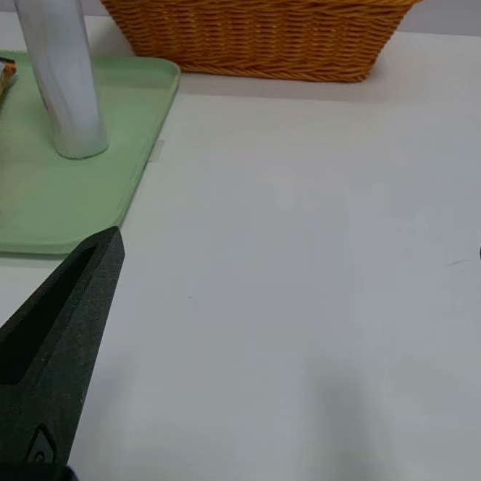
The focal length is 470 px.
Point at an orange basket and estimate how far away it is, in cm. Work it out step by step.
Location: (283, 38)
Opposite edges: (128, 39), (387, 39)
Span in the image = 387 - 128 = 259 px
Physical span ≈ 23.3 cm
Depth = focal length · physical span / span in the image = 470 · 23.3 / 259 = 42.3 cm
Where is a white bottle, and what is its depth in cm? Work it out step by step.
Location: (87, 134)
Opposite edges: (37, 80), (91, 68)
Span in the image = √((91 - 37)² + (80 - 68)²) = 55 px
Physical span ≈ 3.4 cm
Depth = focal length · physical span / span in the image = 470 · 3.4 / 55 = 29.1 cm
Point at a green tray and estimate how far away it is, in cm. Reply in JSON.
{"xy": [61, 201], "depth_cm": 29.5}
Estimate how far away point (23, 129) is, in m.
0.358
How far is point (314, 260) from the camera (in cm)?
26.9
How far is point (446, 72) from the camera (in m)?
0.478
